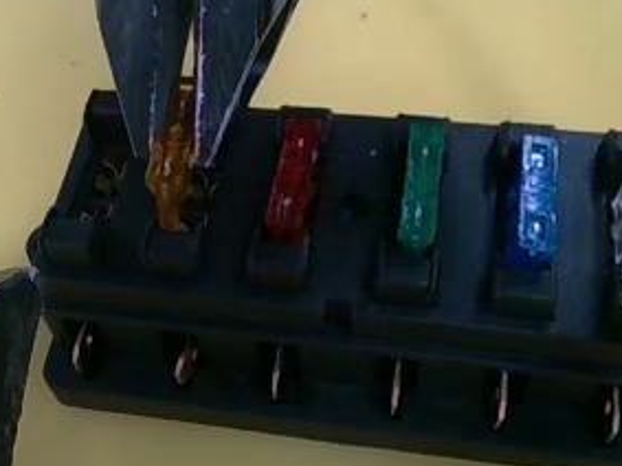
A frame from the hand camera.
1. How far is the spot at pixel (361, 198) from where the picture was taken in millimeters?
127mm
2. From the viewpoint of this shot, is the orange fuse at pixel (174, 168) under 49mm away?
Nope
3. Is it the spot at pixel (576, 326) or the spot at pixel (475, 14) that's farther from the camera?
The spot at pixel (475, 14)
4. Give me the range from the camera to the spot at pixel (438, 157). Measure in millimeters.
125mm
5. How long would a straight line from the orange fuse at pixel (174, 168) to the fuse box at pixel (350, 306) be in millimeters?
31mm
